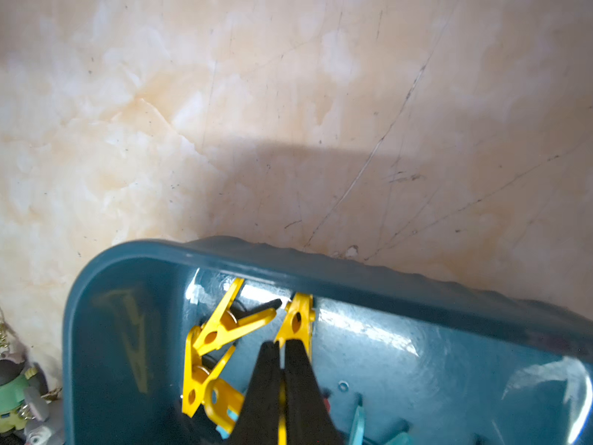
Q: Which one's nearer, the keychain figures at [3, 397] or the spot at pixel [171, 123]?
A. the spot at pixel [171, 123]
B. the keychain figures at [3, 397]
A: A
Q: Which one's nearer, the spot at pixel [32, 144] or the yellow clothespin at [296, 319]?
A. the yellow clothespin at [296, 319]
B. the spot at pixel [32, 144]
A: A
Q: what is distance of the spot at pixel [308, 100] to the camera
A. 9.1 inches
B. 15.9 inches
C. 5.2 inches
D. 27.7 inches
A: C
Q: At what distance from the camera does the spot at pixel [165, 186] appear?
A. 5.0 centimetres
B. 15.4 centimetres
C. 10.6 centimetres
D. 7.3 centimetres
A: B
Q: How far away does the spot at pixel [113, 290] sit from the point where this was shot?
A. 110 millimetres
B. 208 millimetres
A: A
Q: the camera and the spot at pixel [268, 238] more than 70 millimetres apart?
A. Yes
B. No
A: A
